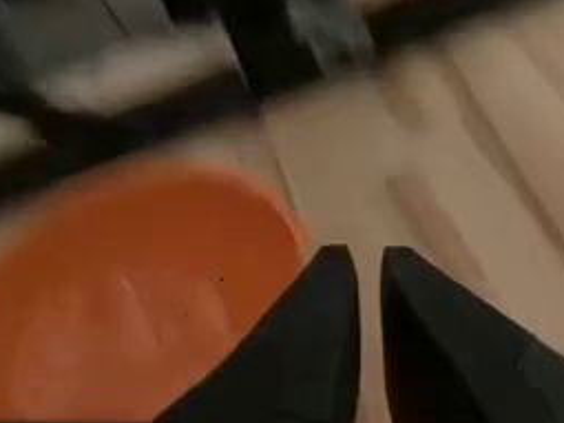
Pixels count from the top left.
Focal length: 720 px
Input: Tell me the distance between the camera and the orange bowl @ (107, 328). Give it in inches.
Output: 17 inches
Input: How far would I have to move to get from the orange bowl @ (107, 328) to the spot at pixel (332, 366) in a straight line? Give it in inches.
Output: 15 inches
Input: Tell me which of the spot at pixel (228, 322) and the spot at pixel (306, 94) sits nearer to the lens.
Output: the spot at pixel (228, 322)
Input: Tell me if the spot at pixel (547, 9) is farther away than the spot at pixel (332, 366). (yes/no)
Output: yes
